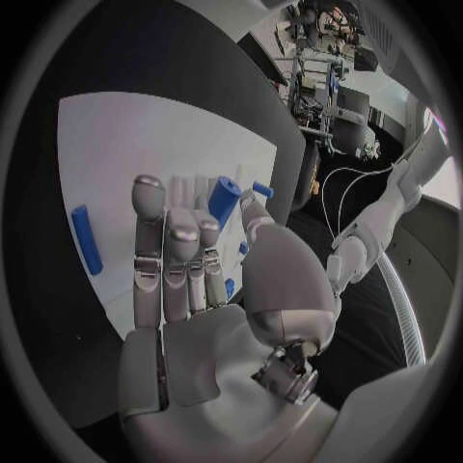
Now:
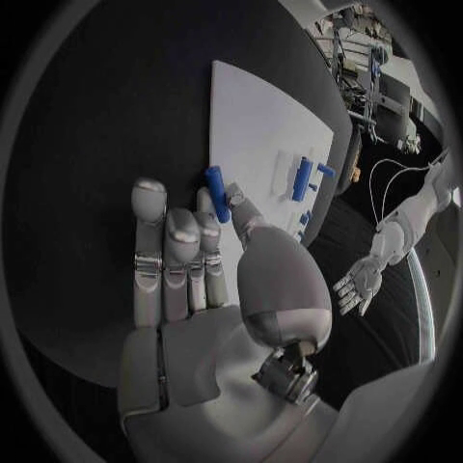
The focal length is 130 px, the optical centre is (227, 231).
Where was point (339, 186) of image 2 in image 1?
[296, 201]
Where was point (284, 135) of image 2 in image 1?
[177, 160]
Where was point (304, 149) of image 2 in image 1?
[223, 171]
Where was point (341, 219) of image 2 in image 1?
[304, 231]
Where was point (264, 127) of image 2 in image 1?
[137, 159]
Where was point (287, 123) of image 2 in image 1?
[182, 144]
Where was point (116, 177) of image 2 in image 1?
moved
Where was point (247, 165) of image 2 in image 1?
[119, 211]
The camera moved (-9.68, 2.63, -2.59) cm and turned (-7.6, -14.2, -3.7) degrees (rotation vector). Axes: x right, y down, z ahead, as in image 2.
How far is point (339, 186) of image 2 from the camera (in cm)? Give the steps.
In image 1: (296, 201)
Lens distortion: too large to triangulate
Depth by eye: about 112.1 cm
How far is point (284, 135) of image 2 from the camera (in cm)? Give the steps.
In image 1: (177, 160)
Lens distortion: too large to triangulate
Depth by eye: about 15.2 cm
